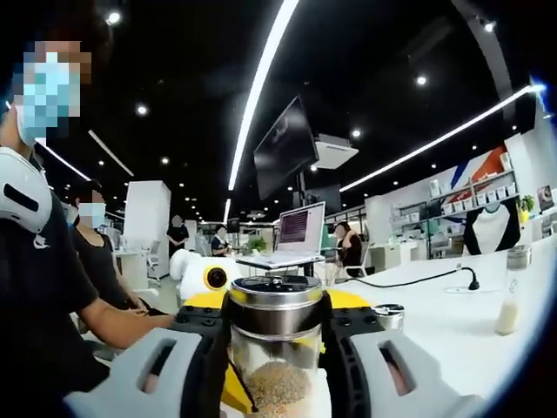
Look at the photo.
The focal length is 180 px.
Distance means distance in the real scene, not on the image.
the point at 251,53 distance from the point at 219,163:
2.88 m
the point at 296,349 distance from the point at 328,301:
0.03 m
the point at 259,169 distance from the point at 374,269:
3.36 m
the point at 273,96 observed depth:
2.37 m
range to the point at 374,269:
3.28 m
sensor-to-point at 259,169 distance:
1.16 m
